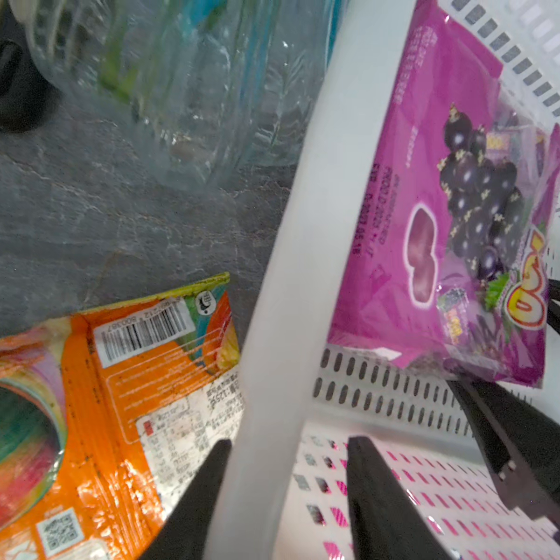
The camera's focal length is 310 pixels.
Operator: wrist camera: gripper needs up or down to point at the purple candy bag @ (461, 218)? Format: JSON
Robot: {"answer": "up"}
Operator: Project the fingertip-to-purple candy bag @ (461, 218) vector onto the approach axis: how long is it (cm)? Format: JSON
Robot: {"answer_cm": 6.9}
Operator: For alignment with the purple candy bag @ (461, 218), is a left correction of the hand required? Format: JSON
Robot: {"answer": false}
